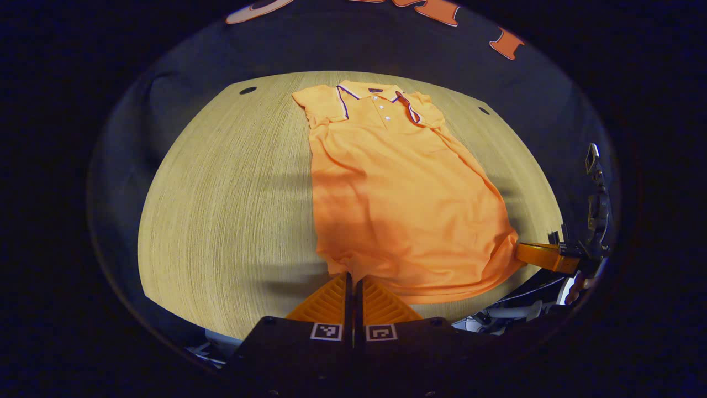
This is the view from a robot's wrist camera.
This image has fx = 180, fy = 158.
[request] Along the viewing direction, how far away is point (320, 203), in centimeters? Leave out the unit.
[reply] 21.3
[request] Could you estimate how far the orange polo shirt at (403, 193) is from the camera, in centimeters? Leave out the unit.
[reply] 22.8
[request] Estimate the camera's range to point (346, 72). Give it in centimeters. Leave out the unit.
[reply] 46.2
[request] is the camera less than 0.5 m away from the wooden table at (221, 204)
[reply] Yes
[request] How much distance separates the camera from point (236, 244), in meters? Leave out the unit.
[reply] 0.176
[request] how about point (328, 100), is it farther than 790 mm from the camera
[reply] No
